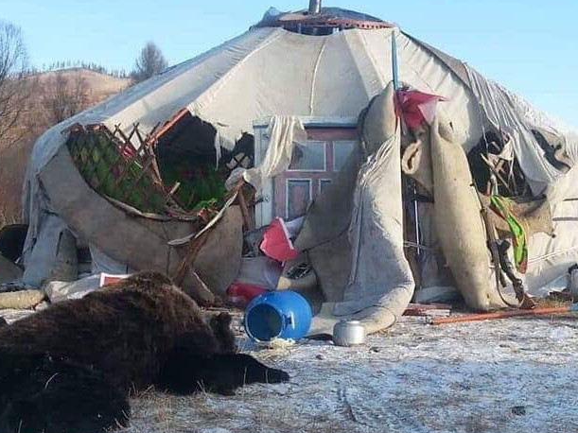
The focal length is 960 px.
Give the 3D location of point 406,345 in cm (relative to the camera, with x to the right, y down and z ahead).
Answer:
(69, 76, 558)

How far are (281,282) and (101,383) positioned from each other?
3.51 meters

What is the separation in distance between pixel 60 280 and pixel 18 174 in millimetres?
8231

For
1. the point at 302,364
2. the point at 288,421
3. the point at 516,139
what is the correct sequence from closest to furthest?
the point at 288,421
the point at 302,364
the point at 516,139

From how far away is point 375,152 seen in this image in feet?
23.9

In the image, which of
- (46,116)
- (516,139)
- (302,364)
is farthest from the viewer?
(46,116)

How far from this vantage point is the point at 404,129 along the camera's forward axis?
760cm

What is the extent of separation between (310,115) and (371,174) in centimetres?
155

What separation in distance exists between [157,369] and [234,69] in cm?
510

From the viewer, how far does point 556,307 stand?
7.15 metres

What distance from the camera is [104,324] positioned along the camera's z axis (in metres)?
4.16

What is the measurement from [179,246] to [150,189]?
2.12 ft

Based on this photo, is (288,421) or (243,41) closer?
(288,421)

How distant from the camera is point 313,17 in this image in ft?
32.9

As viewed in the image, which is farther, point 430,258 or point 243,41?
point 243,41

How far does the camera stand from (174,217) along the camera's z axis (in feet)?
25.4

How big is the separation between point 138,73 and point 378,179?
95.2 ft

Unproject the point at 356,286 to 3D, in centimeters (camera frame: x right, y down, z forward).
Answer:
(48, 51, 685)

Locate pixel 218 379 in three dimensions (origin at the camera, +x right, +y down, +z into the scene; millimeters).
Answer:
(-313, 731, 4292)

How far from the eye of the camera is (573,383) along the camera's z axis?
441 cm

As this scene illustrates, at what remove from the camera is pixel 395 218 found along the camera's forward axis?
23.0ft

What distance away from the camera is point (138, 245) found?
7.84 meters

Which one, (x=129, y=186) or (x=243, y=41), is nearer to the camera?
(x=129, y=186)
